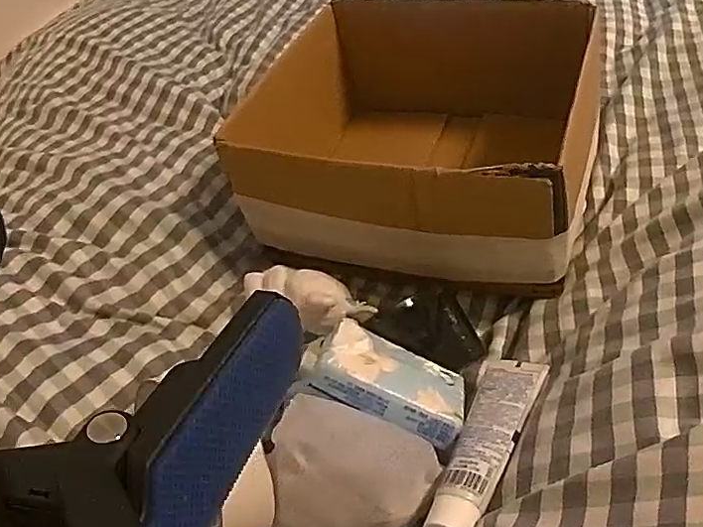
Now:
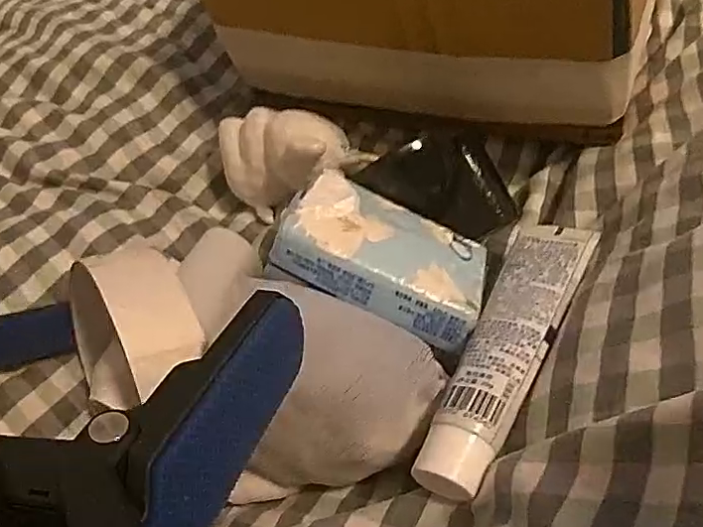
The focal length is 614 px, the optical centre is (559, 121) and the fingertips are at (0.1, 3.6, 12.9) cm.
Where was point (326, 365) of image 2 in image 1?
[354, 453]
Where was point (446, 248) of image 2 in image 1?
[436, 377]
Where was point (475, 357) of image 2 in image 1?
[464, 451]
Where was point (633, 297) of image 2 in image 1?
[572, 407]
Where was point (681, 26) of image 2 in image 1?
[611, 199]
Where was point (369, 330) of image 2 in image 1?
[386, 432]
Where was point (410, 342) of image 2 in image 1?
[416, 441]
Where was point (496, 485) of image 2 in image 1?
out of view
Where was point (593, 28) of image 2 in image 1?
[538, 216]
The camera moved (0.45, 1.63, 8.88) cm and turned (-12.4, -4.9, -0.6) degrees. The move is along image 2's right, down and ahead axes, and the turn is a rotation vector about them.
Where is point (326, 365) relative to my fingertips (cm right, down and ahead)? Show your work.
In image 1: (354, 453)
Lens distortion: too large to triangulate
Depth by eye ~ 15.9 cm
Right of the camera ~ -6.8 cm
Down from the camera ~ 7.1 cm
Offset = (right, down, depth) - fingertips = (-6.8, 7.1, 15.9) - (0.1, 3.6, 12.9) = (-6.9, 3.5, 3.0) cm
Between the fingers? no
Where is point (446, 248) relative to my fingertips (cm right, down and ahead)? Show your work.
In image 1: (436, 377)
Lens distortion: too large to triangulate
Depth by eye ~ 21.7 cm
Right of the camera ~ -4.1 cm
Down from the camera ~ 4.6 cm
Offset = (right, down, depth) - fingertips = (-4.1, 4.6, 21.7) - (0.1, 3.6, 12.9) = (-4.2, 1.0, 8.8) cm
Between the fingers? no
